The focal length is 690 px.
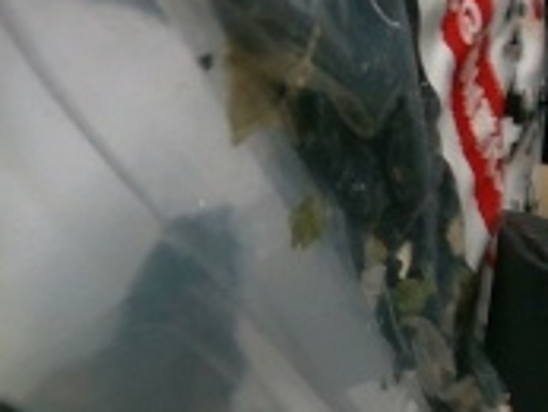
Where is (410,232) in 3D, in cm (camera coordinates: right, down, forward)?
(1.6, 0.3, 8.2)

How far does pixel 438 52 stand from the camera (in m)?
0.082

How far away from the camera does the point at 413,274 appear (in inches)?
3.30

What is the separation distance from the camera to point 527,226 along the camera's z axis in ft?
0.312

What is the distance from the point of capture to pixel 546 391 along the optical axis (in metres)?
0.083

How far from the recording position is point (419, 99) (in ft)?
0.264

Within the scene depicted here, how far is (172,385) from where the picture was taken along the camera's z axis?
71mm

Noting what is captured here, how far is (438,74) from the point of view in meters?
0.083

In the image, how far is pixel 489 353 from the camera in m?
0.096

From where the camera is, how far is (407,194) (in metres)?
0.081

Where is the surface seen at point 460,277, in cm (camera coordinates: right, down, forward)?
(2.5, 1.0, 9.0)

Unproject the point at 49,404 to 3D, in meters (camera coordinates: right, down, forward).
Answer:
(-0.022, 0.020, 0.068)
